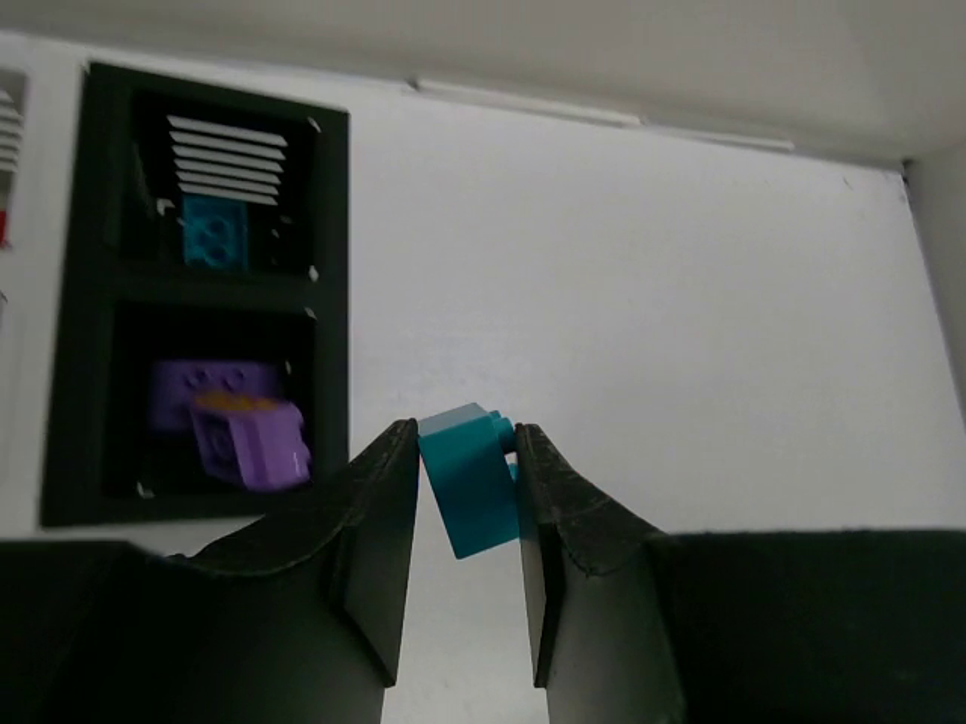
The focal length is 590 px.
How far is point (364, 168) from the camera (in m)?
0.418
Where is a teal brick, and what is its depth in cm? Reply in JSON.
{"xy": [215, 231], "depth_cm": 32.6}
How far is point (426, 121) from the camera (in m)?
0.446
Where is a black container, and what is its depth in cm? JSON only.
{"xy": [332, 302], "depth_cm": 25.9}
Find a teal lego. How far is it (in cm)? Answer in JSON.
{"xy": [471, 483], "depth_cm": 14.0}
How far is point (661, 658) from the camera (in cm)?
3.0
